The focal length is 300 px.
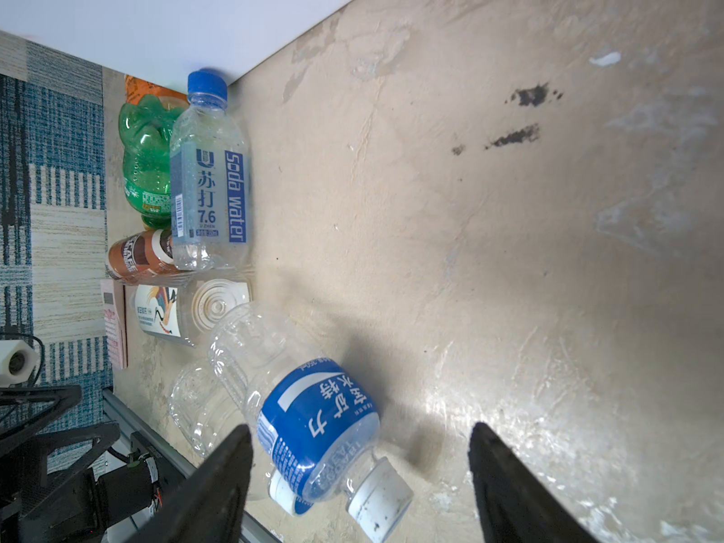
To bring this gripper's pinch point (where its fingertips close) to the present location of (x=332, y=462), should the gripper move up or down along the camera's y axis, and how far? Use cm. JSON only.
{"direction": "down", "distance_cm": 4.5}

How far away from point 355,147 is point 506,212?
109 millimetres

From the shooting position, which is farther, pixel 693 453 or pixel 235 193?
pixel 235 193

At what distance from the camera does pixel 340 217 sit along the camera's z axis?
0.725 ft

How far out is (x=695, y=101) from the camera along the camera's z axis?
0.113 m

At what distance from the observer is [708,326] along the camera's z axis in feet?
0.370

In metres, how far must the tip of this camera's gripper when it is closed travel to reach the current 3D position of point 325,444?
0.077

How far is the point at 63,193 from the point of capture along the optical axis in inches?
23.75

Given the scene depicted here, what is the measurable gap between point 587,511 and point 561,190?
13.4cm

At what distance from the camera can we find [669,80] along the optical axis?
0.384 ft

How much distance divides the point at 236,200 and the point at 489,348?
0.749ft

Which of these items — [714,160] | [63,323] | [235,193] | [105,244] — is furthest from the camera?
[105,244]

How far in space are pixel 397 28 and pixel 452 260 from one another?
5.46 inches

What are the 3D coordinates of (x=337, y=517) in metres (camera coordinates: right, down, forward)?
(-0.019, 0.175, 0.233)

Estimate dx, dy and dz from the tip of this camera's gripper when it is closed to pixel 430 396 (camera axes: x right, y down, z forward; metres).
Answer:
(0.042, 0.020, 0.087)

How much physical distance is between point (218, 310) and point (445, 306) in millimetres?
191

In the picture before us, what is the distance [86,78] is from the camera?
62.7 centimetres

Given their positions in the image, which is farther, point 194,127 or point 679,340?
point 194,127

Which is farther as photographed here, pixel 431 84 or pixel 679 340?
pixel 431 84

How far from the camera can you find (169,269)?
1.105 ft

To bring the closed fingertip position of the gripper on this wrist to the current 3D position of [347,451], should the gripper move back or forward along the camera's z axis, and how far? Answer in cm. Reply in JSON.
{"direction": "forward", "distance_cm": 7.1}

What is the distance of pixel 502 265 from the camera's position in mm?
155

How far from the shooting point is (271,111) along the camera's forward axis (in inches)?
10.46

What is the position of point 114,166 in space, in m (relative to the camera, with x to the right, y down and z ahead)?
(-0.456, -0.181, 0.559)

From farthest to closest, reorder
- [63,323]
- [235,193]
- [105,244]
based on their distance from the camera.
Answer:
[105,244] > [63,323] > [235,193]

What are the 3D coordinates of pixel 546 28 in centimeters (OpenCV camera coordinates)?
(8.5, -10.5, 14.1)

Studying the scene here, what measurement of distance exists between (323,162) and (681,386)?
0.222m
